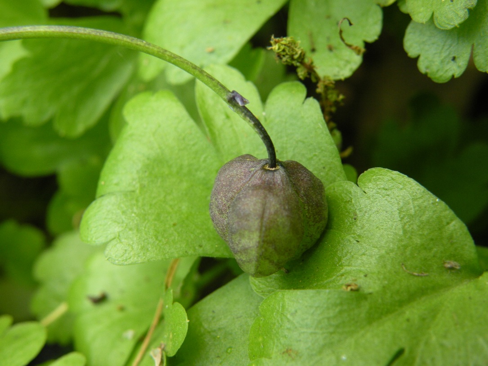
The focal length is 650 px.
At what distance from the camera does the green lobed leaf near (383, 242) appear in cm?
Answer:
~4.1 centimetres
